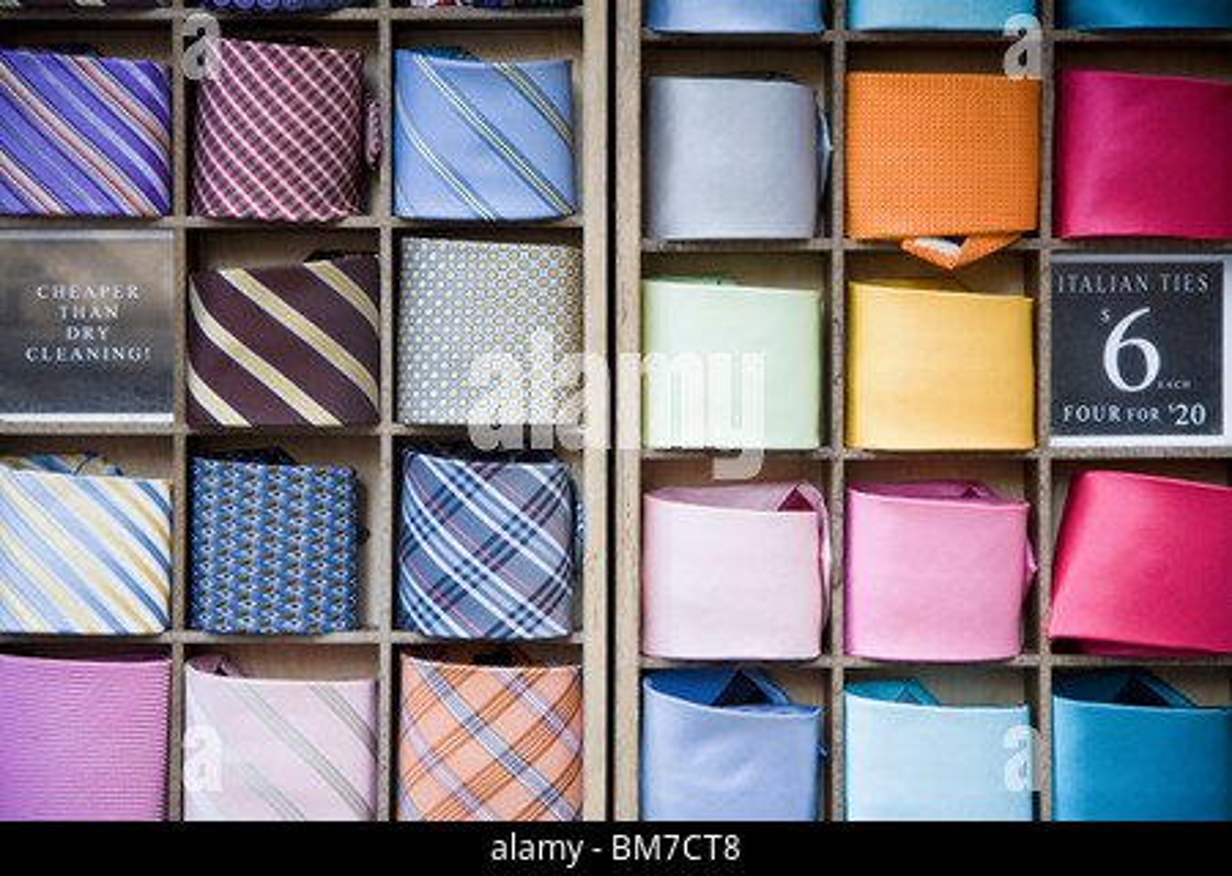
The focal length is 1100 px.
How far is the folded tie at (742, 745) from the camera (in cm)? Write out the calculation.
Endpoints: (640, 748), (823, 748)
Real size ≈ 35.7 cm
Apparent size = 823 − 640 = 183 px
Depth = focal length × real size ÷ apparent size = 1100 × 35.7 ÷ 183 = 214.6 cm
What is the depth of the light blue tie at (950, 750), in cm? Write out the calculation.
Endpoints: (844, 750), (1032, 750)
Real size ≈ 36.7 cm
Apparent size = 1032 − 844 = 188 px
Depth = focal length × real size ÷ apparent size = 1100 × 36.7 ÷ 188 = 214.7 cm
